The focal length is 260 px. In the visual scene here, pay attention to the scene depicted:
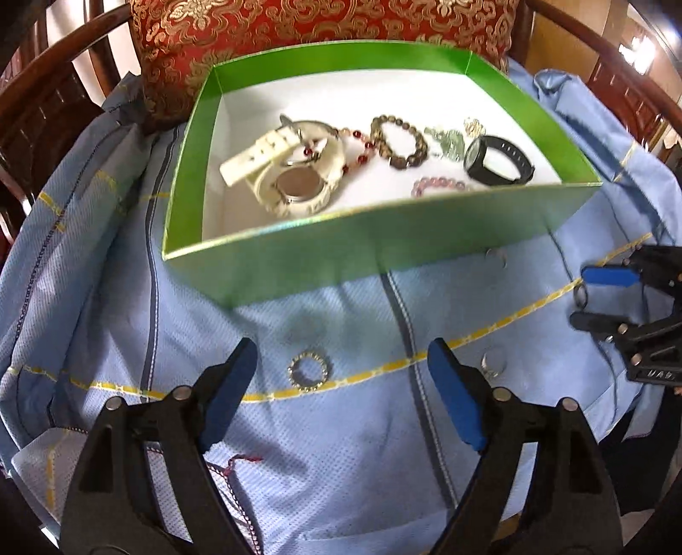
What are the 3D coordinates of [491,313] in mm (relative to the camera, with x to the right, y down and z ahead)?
(97, 27, 148)

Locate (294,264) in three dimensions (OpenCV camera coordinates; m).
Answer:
(-0.021, -0.003, 0.116)

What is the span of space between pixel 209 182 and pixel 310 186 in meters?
0.07

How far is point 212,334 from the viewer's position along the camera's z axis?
0.14 m

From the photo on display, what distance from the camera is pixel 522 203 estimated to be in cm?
11.3

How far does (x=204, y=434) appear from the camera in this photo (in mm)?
56

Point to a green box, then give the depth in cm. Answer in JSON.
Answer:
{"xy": [375, 252], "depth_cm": 12.6}

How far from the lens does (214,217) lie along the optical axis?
149mm

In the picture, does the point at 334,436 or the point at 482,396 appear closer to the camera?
the point at 482,396

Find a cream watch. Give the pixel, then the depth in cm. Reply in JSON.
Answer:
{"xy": [294, 179], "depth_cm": 16.7}

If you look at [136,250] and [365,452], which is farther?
[136,250]

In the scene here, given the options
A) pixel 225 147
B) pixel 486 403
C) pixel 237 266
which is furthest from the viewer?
pixel 225 147

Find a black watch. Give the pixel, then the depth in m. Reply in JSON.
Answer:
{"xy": [498, 160], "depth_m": 0.198}

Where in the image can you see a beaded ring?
(309, 370)

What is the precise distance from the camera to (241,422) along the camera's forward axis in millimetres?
118

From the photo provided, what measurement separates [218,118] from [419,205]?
0.19 meters

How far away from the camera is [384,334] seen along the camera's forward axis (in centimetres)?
14.3

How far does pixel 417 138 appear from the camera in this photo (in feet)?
0.66

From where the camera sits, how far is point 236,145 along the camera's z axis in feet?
0.67

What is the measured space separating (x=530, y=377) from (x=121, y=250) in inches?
12.55

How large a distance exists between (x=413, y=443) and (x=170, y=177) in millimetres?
267
